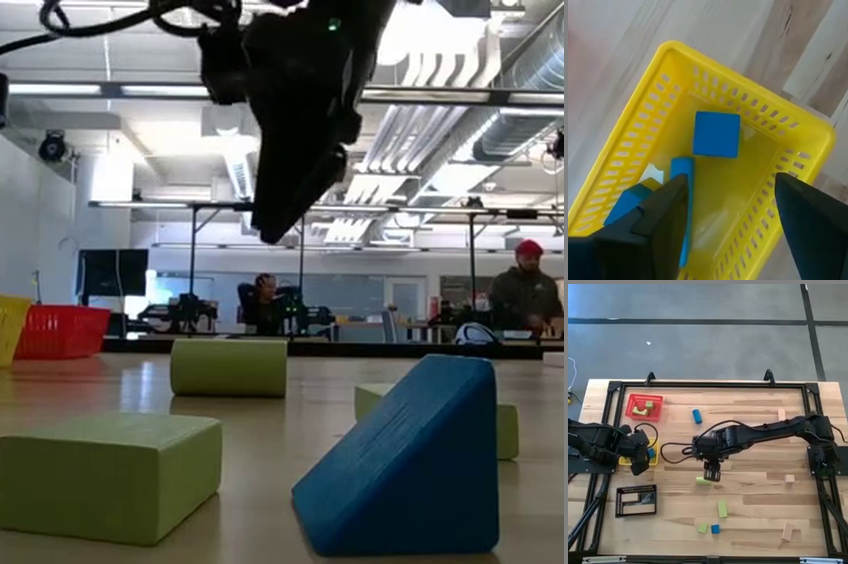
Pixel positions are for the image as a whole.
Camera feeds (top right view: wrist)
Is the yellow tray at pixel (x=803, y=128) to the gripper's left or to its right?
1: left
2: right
2
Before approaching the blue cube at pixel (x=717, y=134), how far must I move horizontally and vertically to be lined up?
left: 0.007 m; up: 0.003 m
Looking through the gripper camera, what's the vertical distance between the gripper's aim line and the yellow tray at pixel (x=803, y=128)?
up: 0.012 m
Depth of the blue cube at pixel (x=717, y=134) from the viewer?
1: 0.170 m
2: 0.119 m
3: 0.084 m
1
